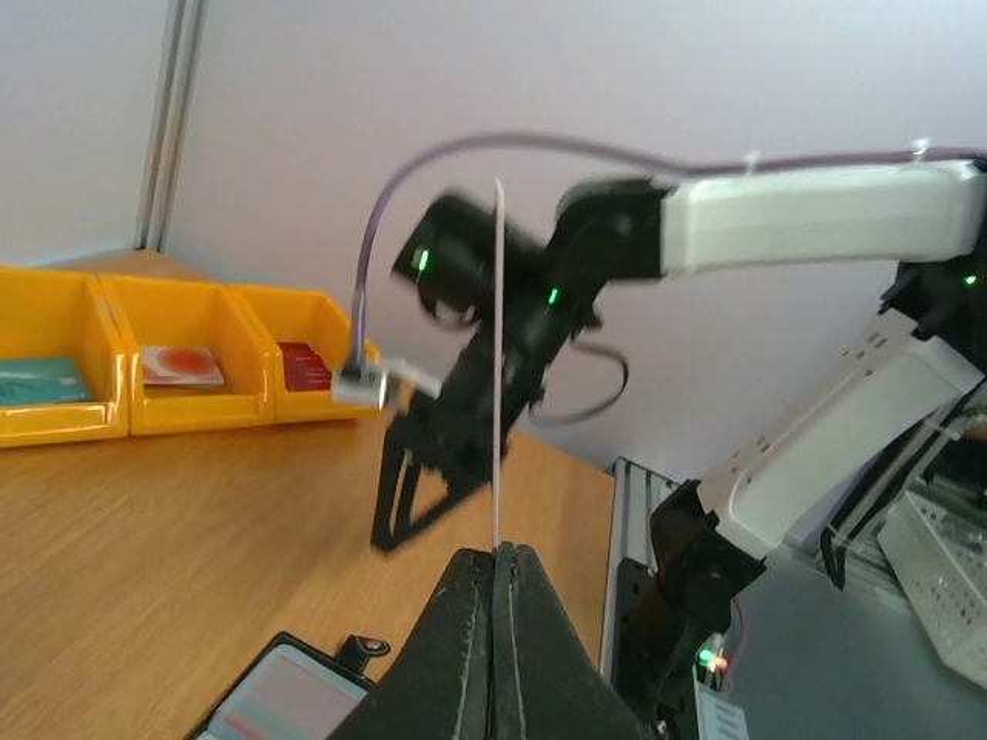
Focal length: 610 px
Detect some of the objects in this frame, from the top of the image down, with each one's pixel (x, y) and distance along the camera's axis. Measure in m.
- yellow plastic bin: [145, 312]; 0.599 m
- yellow plastic bin: [42, 313]; 0.537 m
- yellow plastic bin: [279, 315]; 0.694 m
- white plastic crate: [938, 558]; 0.741 m

